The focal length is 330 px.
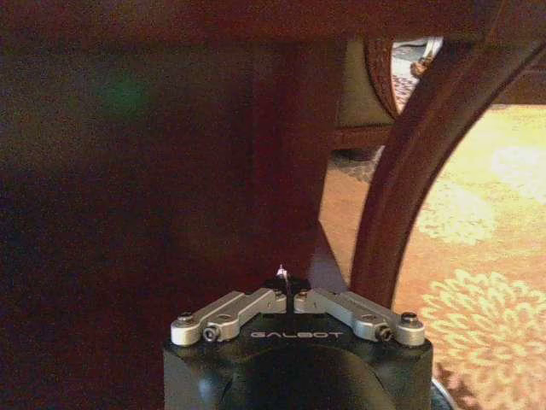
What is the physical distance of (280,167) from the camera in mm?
792

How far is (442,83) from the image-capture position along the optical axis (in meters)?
0.283

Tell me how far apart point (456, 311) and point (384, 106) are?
0.699 m

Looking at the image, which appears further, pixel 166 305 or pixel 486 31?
pixel 166 305

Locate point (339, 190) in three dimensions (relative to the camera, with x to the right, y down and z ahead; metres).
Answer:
(0.253, -0.059, 1.196)

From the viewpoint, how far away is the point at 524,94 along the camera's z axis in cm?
174.3

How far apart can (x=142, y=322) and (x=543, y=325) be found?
933 mm

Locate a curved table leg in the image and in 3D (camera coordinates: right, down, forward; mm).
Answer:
[409, 171], at (158, -40, 371)

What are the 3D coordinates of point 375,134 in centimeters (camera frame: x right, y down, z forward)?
(39.4, -26.6, 122.0)

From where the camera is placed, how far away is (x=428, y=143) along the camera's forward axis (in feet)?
1.120

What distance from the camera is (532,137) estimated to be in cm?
150.5

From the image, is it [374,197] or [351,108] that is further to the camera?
[351,108]

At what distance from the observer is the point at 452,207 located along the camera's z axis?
112.7 centimetres

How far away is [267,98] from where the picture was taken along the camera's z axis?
2.238ft

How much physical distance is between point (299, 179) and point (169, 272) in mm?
386

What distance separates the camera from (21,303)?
736mm

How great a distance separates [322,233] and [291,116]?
1.129 feet

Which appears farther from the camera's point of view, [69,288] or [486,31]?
[69,288]
